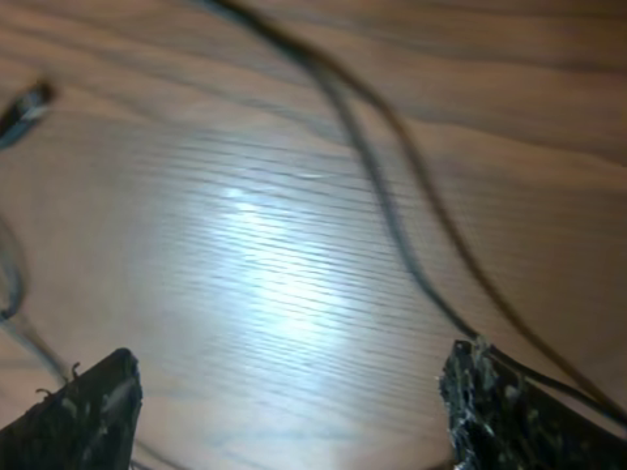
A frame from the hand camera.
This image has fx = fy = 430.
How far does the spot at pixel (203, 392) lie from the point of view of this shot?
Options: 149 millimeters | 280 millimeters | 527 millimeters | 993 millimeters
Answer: 280 millimeters
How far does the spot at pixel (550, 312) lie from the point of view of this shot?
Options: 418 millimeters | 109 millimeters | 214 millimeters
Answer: 214 millimeters
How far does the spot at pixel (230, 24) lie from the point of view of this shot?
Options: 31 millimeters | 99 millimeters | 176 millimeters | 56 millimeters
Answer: 176 millimeters
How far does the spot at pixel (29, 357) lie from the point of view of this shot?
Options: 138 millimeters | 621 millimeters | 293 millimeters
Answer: 293 millimeters
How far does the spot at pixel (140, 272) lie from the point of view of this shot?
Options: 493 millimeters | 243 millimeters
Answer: 243 millimeters
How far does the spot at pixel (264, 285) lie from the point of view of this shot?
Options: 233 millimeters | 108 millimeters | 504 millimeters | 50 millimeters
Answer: 233 millimeters
